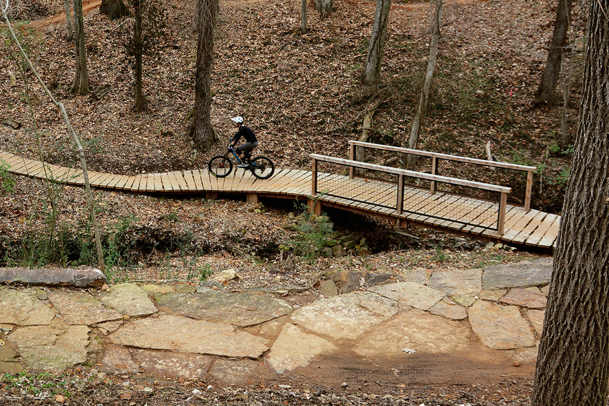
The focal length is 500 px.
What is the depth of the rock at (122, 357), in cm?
424.2
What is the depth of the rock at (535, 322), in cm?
525.0
